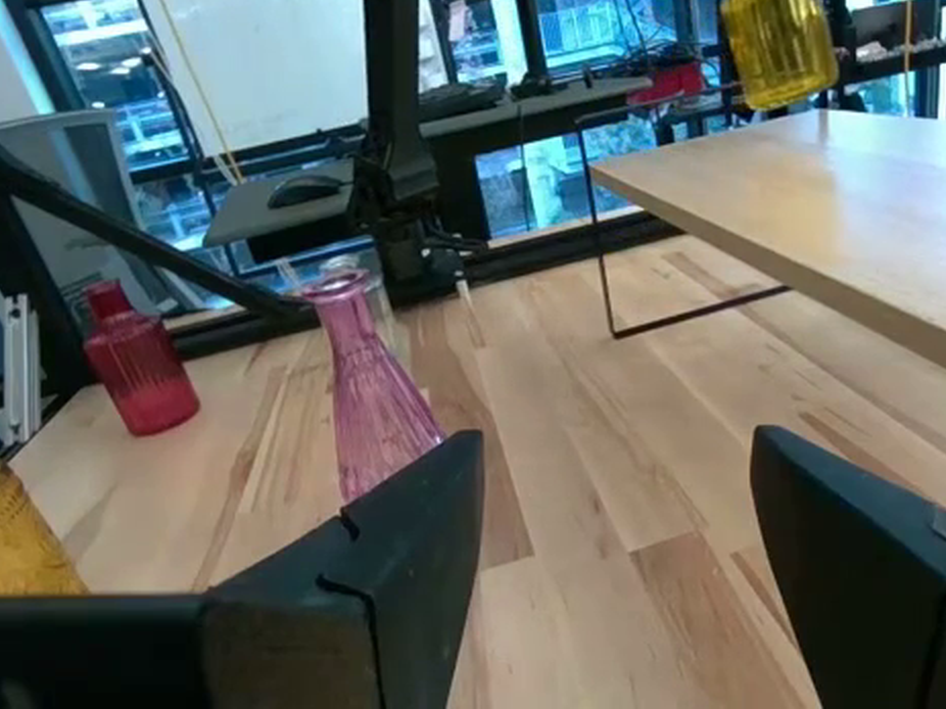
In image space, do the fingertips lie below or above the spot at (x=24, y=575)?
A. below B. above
B.

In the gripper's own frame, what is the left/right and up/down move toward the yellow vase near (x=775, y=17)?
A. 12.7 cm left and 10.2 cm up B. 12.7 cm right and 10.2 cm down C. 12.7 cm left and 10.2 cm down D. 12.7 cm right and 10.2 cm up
D.

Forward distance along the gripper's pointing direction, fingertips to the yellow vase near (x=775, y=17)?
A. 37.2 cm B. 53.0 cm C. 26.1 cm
A.

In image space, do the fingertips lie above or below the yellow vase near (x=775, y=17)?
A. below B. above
A.

